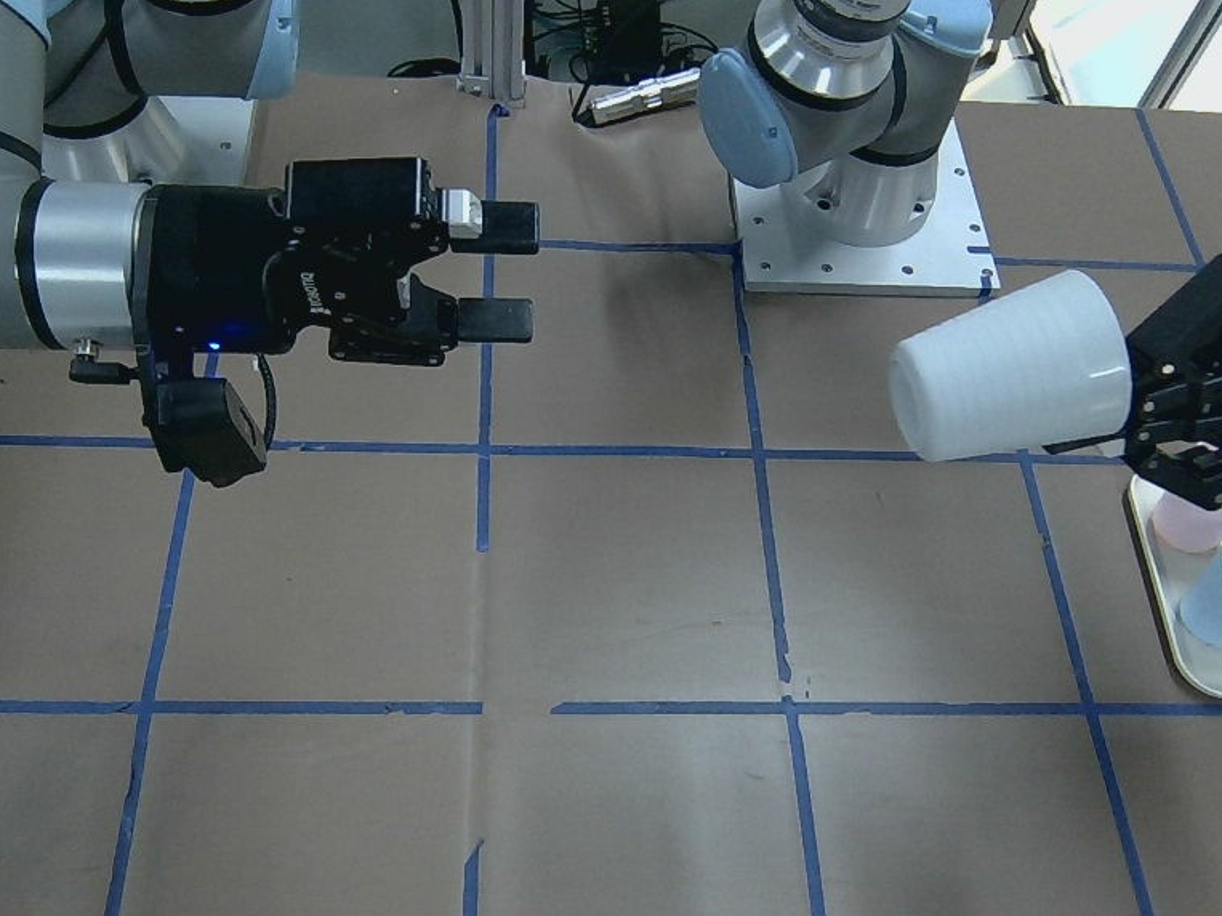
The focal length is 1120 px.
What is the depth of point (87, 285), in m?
0.481
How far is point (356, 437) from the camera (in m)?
0.968
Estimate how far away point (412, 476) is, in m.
0.950
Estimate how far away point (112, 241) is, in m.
0.478
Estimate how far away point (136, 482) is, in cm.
93.8
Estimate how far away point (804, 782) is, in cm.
83.5
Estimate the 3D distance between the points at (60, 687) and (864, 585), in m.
0.636
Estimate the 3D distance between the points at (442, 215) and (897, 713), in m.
0.574
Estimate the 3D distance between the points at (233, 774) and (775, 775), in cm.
40.2
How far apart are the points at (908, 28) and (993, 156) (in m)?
0.327
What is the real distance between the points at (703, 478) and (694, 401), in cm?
8.3
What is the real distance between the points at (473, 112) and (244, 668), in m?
0.644
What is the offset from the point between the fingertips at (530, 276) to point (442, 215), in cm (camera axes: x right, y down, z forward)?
-3.5, -1.1, -6.0
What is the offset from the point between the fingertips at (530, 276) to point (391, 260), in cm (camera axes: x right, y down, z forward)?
-5.8, 0.5, -4.8
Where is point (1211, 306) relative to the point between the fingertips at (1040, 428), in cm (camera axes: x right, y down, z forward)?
6.0, -5.0, -3.7
